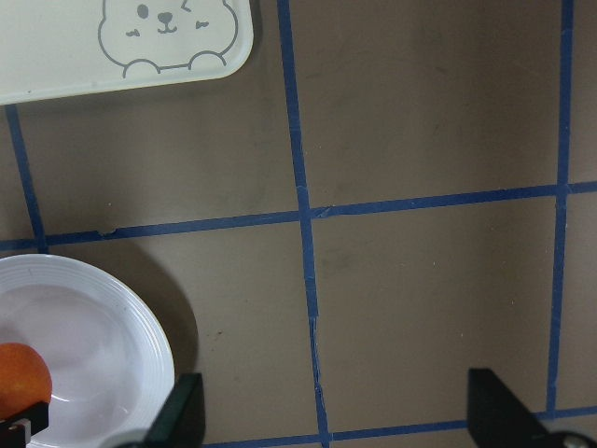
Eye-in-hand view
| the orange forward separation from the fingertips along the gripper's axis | 19.7 centimetres |
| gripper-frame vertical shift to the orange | Down by 10.0 centimetres |
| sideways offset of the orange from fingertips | Left by 24.7 centimetres |
